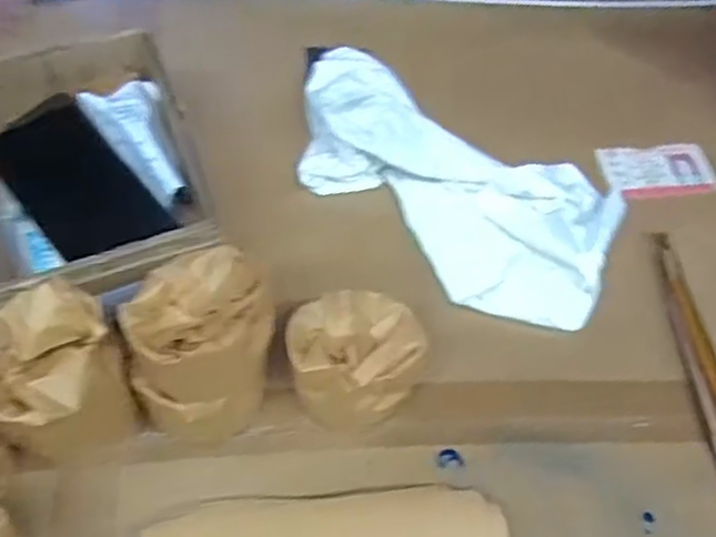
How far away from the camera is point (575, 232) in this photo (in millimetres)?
600

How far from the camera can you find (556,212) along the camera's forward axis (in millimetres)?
619

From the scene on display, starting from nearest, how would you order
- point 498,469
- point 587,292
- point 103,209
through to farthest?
point 498,469 → point 587,292 → point 103,209

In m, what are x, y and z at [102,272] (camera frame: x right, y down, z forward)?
(-0.157, 0.002, 0.479)

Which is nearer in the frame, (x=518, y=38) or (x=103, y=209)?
(x=518, y=38)

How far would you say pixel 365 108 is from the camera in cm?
62.7

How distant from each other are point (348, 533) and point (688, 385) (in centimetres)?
26.3

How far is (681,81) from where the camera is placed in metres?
0.731

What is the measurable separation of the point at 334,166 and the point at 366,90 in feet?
0.241

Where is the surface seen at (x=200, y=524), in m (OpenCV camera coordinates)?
(-0.093, 0.151, 0.463)

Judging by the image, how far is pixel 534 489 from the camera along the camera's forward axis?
1.686 ft

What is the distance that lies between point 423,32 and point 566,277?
30.2 centimetres

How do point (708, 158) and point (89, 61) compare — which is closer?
point (89, 61)

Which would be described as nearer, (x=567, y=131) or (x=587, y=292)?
(x=587, y=292)

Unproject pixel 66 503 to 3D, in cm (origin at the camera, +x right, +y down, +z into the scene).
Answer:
(-17.9, 14.4, 47.8)

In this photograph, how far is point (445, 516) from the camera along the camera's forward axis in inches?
18.43

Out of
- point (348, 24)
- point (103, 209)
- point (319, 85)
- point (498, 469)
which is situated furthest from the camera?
point (103, 209)

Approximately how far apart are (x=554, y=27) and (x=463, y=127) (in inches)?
4.85

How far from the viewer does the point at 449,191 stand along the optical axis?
2.045 feet

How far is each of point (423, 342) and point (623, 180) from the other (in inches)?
10.97

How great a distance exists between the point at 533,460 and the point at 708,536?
0.115m

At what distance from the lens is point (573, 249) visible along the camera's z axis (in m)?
0.590

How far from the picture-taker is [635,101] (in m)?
0.730
